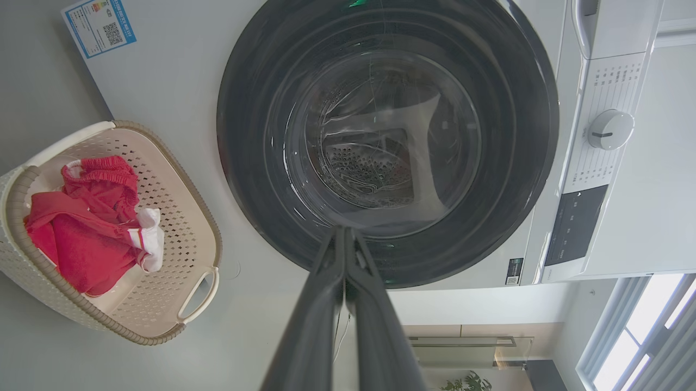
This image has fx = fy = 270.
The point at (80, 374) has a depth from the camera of 36 cm.
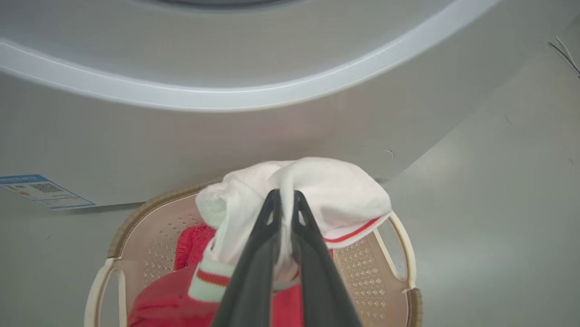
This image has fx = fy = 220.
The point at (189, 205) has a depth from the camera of 25 cm.
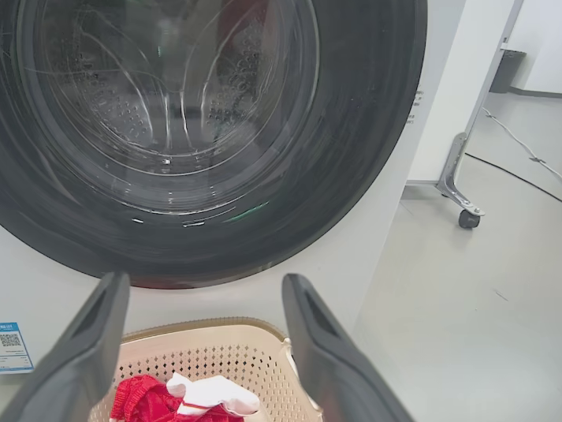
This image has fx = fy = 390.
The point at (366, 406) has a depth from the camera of 6 cm.
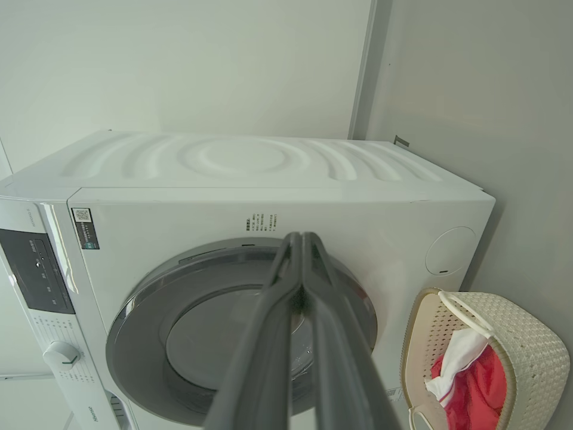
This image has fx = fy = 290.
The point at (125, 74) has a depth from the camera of 70 cm.
